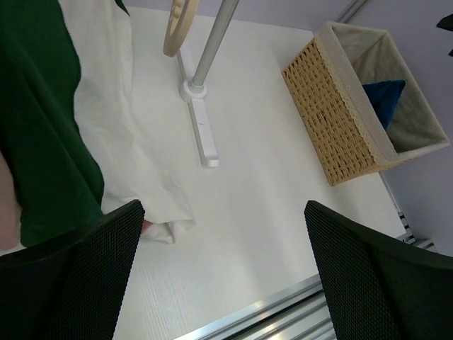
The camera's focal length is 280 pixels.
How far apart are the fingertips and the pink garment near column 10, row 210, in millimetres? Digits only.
178
